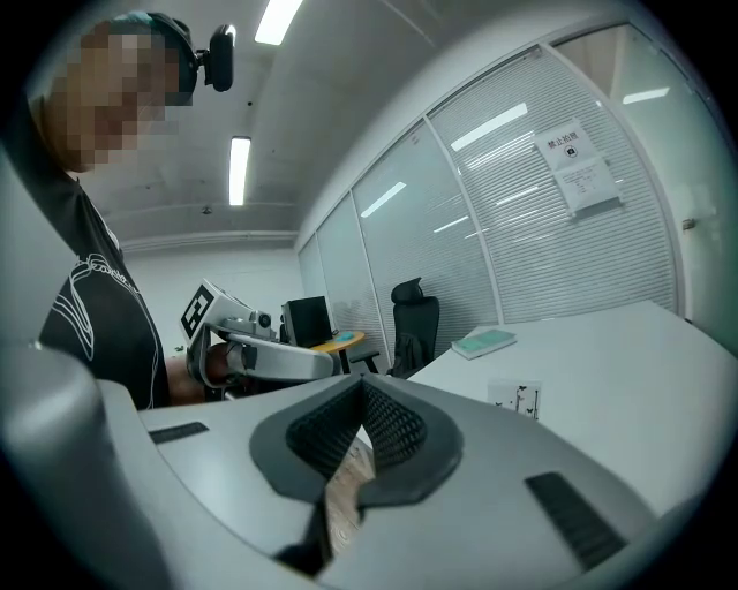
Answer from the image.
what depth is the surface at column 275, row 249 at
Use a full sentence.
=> The distance between the lens and the surface at column 275, row 249 is 3.60 meters.
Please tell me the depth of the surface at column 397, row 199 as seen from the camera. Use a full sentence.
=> In camera coordinates, the surface at column 397, row 199 has a depth of 1.44 meters.
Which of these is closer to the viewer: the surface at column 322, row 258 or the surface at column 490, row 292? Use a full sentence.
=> Of the surface at column 490, row 292 and the surface at column 322, row 258, the one nearer the lens is the surface at column 490, row 292.
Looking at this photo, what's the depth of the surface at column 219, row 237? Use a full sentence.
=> The z-distance from the camera to the surface at column 219, row 237 is 2.63 meters.
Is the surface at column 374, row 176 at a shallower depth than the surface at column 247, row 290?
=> yep
